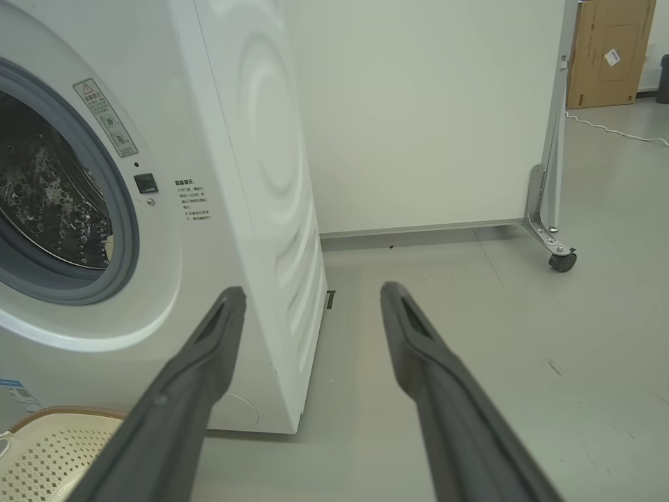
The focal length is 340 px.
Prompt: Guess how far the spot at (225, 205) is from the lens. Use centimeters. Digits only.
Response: 36.4

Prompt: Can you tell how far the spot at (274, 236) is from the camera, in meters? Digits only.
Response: 0.508

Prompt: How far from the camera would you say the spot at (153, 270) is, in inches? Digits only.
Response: 17.4

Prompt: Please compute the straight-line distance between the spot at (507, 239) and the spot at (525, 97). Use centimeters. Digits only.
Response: 41.5

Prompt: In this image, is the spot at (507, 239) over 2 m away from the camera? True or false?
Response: False.

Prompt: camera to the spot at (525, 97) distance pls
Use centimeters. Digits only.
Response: 87.5

